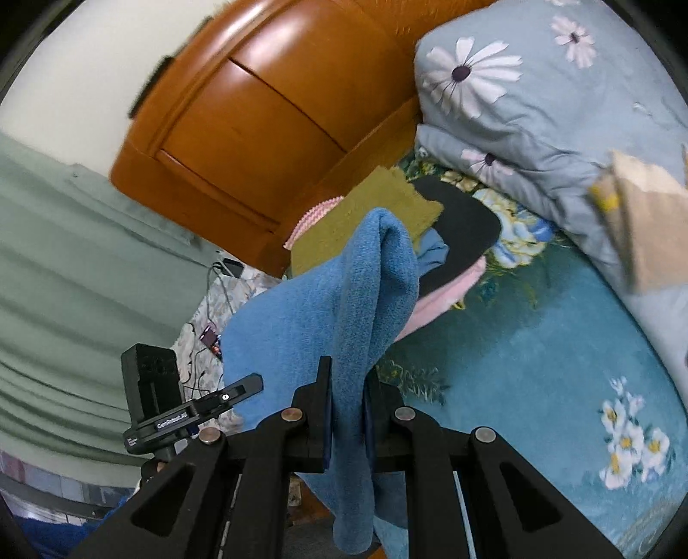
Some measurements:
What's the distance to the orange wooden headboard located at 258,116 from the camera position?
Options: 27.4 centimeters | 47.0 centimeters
47.0 centimeters
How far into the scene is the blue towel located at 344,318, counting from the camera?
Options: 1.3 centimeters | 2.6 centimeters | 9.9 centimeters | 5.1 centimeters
9.9 centimeters
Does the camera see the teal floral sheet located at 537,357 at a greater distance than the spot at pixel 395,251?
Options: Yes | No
Yes
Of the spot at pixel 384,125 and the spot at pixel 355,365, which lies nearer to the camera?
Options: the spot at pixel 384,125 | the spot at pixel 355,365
the spot at pixel 355,365
